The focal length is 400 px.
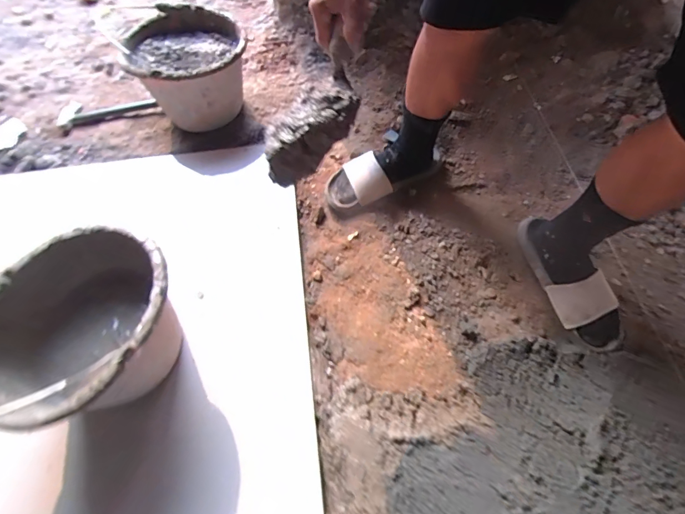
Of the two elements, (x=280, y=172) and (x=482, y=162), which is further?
(x=482, y=162)

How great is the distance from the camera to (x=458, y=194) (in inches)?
34.31

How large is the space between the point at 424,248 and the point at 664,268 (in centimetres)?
45.4

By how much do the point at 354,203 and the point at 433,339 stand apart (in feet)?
0.994

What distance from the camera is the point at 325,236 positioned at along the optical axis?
0.824m

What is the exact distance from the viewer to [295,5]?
1074 millimetres

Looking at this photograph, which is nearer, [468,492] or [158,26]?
[468,492]

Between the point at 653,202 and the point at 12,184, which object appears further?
the point at 12,184

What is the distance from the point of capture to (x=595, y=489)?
0.620 meters

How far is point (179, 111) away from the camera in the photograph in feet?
2.883

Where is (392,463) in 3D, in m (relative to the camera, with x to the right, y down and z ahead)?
(0.074, 0.309, 0.630)

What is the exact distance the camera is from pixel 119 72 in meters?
1.032

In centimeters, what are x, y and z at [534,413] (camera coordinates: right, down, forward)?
(30.4, 24.5, 66.6)

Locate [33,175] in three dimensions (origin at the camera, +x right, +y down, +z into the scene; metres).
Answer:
(-0.727, -0.194, 0.897)

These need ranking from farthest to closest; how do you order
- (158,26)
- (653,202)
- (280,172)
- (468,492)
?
1. (158,26)
2. (468,492)
3. (653,202)
4. (280,172)

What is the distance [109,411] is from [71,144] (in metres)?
0.649

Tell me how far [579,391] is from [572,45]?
890 mm

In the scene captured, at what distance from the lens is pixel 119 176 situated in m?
0.980

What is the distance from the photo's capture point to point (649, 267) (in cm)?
79.8

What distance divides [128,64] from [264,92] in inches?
13.05

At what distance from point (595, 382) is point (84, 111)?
1.266m

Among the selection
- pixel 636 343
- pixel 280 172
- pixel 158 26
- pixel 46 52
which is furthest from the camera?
pixel 46 52

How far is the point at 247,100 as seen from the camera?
98.5 centimetres
